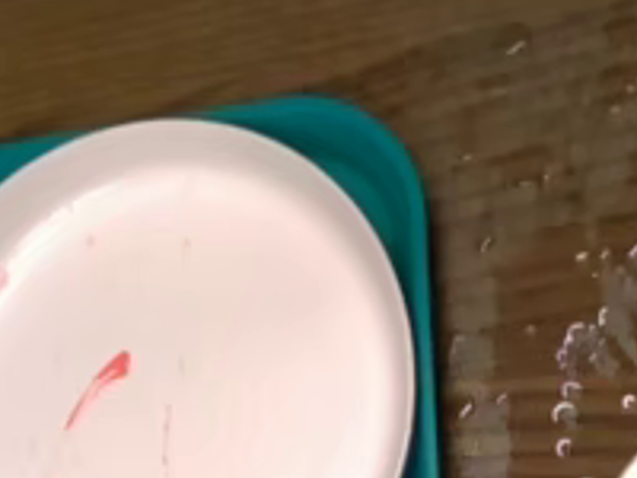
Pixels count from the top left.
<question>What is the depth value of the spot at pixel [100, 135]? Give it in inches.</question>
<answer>14.1 inches</answer>
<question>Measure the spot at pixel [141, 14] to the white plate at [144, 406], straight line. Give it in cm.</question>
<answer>15.3 centimetres</answer>
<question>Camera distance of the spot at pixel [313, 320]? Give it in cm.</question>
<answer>32.7 centimetres</answer>
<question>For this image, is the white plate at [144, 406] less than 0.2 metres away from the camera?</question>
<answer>no</answer>
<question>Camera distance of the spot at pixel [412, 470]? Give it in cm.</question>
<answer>29.9 centimetres</answer>
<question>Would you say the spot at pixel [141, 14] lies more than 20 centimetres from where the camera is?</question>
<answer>yes</answer>
